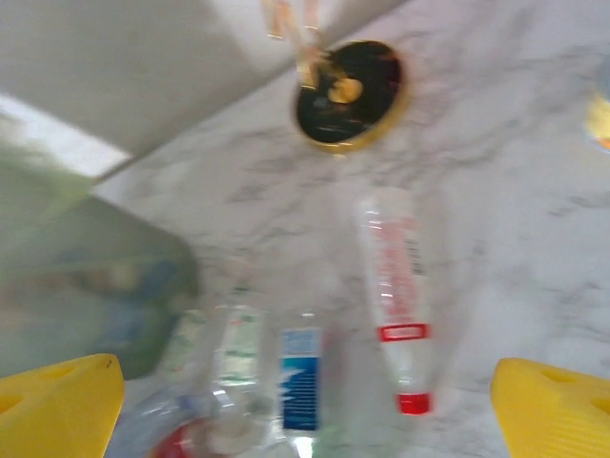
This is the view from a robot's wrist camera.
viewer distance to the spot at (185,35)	50.8 cm
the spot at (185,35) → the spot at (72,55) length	15.2 cm
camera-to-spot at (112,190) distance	68.2 cm
